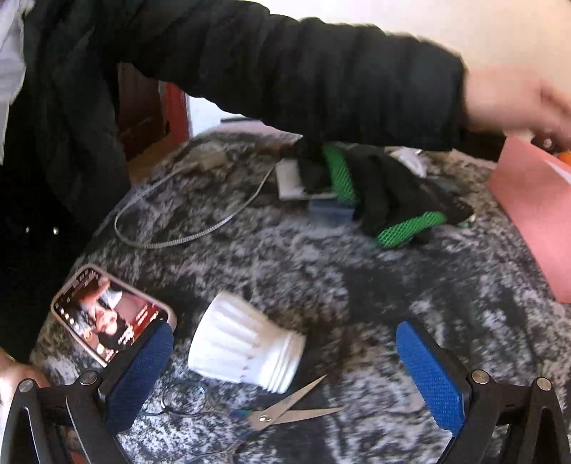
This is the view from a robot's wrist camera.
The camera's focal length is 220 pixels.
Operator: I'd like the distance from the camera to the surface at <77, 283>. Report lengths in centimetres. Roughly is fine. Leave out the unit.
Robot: 20
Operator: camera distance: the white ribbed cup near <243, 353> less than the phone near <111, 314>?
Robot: yep
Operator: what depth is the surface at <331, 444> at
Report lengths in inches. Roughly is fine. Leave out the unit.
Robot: 5
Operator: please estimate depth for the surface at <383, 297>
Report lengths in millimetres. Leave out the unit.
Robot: 210
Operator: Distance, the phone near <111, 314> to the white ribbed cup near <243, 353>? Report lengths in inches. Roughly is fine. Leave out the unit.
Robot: 6
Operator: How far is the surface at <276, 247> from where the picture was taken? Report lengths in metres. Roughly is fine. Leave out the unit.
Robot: 0.26
